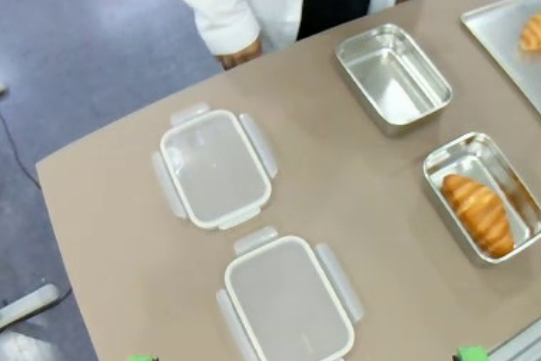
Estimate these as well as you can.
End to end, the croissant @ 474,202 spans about 133 mm.
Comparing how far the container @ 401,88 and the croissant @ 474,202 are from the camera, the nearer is the croissant.
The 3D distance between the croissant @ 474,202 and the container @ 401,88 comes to 247 mm.
